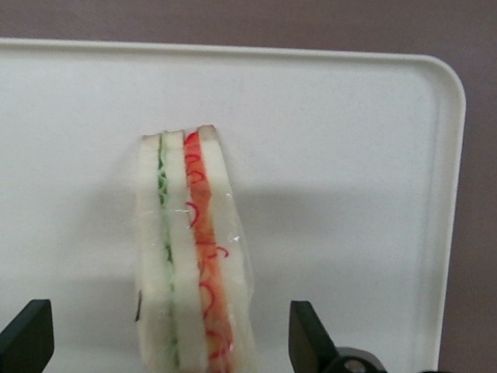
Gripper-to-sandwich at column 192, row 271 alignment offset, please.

In the wrist camera view, aligning the jaws with the sandwich at column 192, row 271 takes a move of 0.7 centimetres to the right and 0.8 centimetres up.

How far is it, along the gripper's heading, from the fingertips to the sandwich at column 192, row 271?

The remaining forward travel before the fingers are even with the sandwich at column 192, row 271 is 1.7 centimetres.

